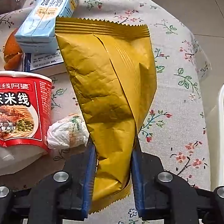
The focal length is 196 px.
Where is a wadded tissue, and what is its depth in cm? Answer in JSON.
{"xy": [67, 130], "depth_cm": 17.4}
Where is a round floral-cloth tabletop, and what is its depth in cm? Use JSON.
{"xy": [177, 88], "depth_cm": 22.1}
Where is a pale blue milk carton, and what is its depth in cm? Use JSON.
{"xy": [47, 18], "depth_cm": 22.1}
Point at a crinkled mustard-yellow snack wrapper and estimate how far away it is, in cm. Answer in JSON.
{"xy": [111, 88], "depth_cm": 10.1}
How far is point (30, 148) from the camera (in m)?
0.154
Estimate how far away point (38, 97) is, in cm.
18.6
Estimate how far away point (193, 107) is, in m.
0.209
